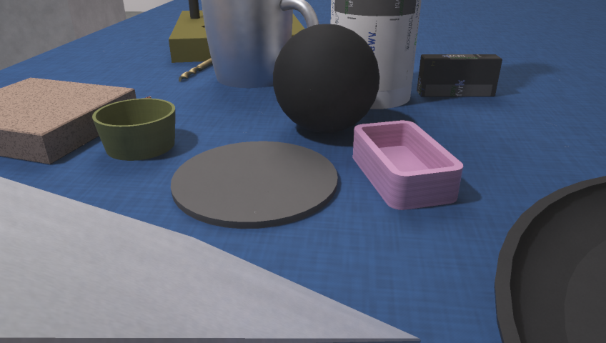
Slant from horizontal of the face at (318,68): 63°
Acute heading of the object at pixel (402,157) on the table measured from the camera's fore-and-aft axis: 13°
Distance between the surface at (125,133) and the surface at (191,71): 18.7 cm
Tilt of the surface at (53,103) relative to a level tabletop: 0°
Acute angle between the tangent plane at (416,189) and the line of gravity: 0°
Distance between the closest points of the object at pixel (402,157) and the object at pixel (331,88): 1.1 cm
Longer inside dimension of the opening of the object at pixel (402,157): 6.0 cm
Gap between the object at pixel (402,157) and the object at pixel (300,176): 1.7 cm
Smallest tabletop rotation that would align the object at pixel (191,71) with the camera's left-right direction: 74°
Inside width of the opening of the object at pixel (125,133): 4.7 cm
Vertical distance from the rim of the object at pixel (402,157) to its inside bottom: 1.6 cm
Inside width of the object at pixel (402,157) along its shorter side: 3.1 cm
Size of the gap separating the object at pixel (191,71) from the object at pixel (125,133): 11.6 cm
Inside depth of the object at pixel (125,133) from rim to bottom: 1.8 cm
